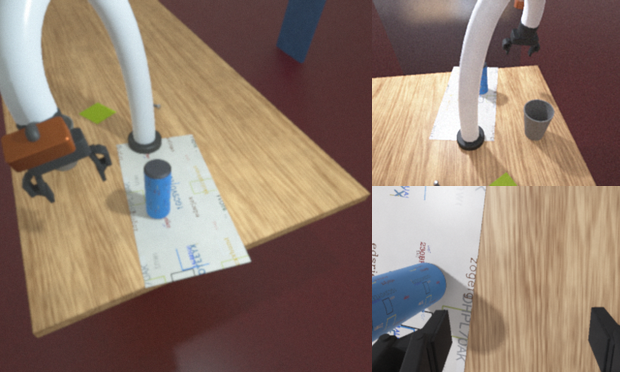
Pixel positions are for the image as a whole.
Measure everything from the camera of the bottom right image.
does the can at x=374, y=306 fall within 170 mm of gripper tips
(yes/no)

Yes.

